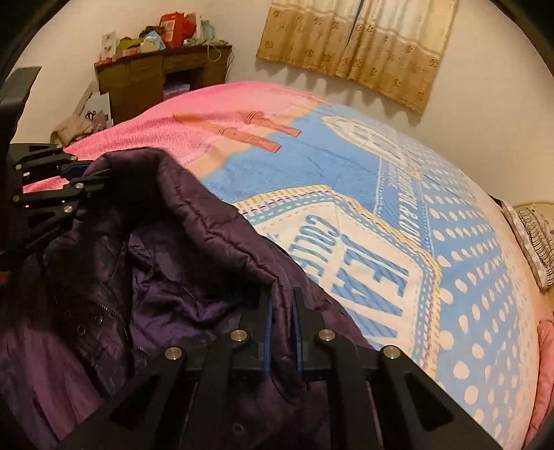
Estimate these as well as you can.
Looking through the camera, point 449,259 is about 29.1 centimetres away.
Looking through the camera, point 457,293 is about 24.5 centimetres away.
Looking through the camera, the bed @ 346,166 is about 40.0 centimetres away.
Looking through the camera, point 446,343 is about 18.7 centimetres away.
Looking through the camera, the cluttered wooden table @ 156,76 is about 94.6 centimetres away.
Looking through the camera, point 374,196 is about 35.2 centimetres away.
